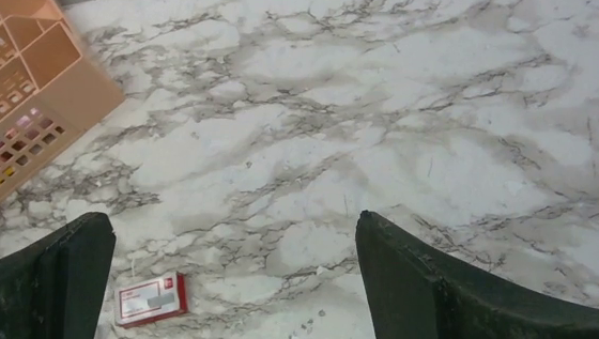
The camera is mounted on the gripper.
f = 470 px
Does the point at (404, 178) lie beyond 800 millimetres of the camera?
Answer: no
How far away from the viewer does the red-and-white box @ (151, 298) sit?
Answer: 428 millimetres
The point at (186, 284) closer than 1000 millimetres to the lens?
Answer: yes
